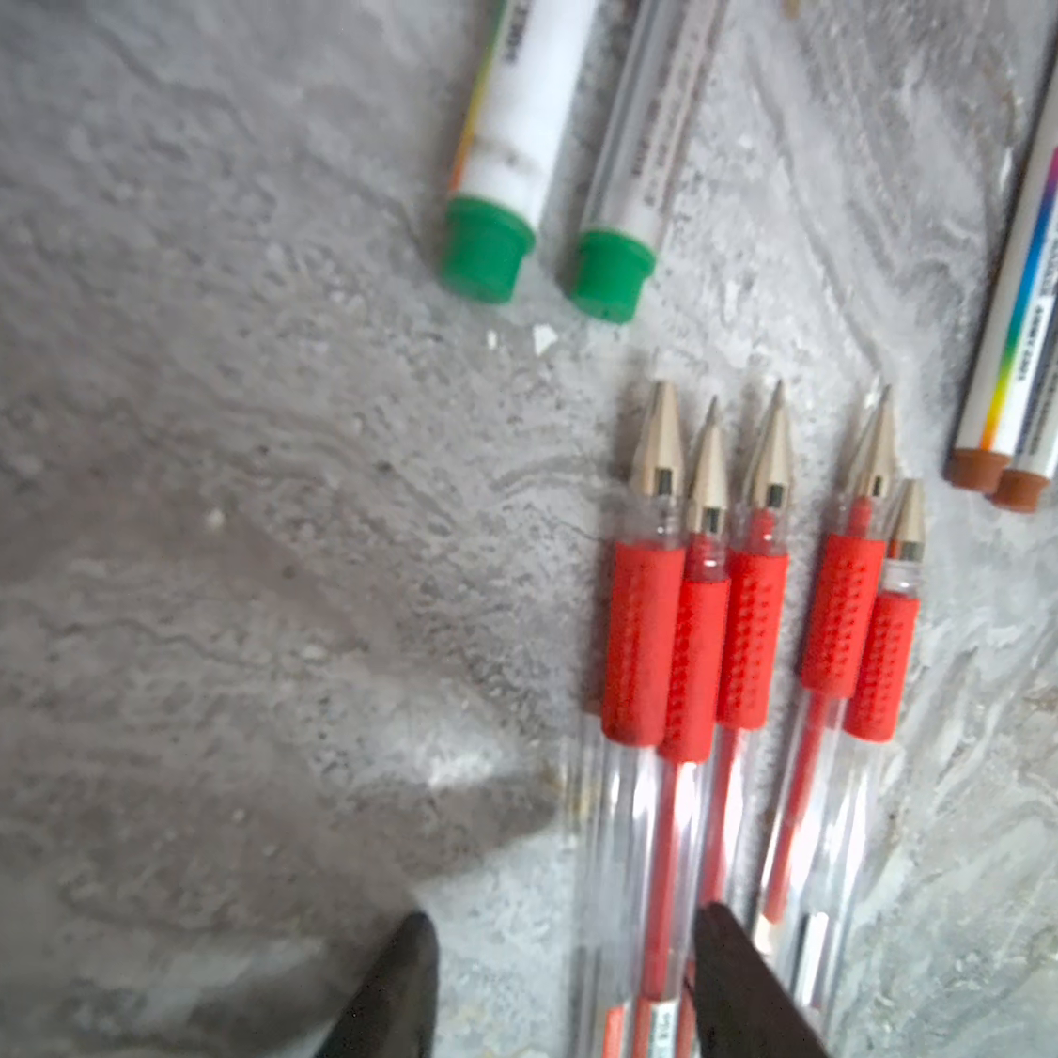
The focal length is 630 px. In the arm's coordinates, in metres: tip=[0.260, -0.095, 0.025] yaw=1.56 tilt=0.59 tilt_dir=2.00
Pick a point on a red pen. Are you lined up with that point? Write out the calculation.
Red pen: at (761, 522)
Going straight down, the gripper lands at: (533, 890)
Offset right in the image: about 0.038 m
Offset up in the image: about 0.055 m
Image right, in the arm's axes = (cos(yaw), sin(yaw)) = (cos(1.56), sin(1.56)) = (0.011, 1.000)
Image up, in the arm's axes = (-sin(yaw), cos(yaw)) = (-1.000, 0.011)
Move = offset right * image right + offset up * image up = 0.038 * (0.011, 1.000) + 0.055 * (-1.000, 0.011) = (-0.055, 0.039) m
New position = tip + move = (0.260, -0.095) + (-0.055, 0.039) = (0.205, -0.056) m
Distance to move = sqrt((-0.055)^2 + 0.039^2) = 0.067 m
Lined up (within 0.02 m)? 0.067 >= 0.02, so no
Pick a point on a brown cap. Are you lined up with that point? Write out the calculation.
Brown cap: at (973, 467)
Going straight down, the gripper lands at: (533, 890)
Offset right in the image: about 0.099 m
Offset up in the image: about 0.061 m
Image right, in the arm's axes = (cos(yaw), sin(yaw)) = (cos(1.56), sin(1.56)) = (0.011, 1.000)
Image up, in the arm's axes = (-sin(yaw), cos(yaw)) = (-1.000, 0.011)
Move = offset right * image right + offset up * image up = 0.099 * (0.011, 1.000) + 0.061 * (-1.000, 0.011) = (-0.060, 0.100) m
New position = tip + move = (0.260, -0.095) + (-0.060, 0.100) = (0.200, 0.005) m
Distance to move = sqrt((-0.060)^2 + 0.100^2) = 0.117 m
Lined up (within 0.02 m)? 0.117 >= 0.02, so no
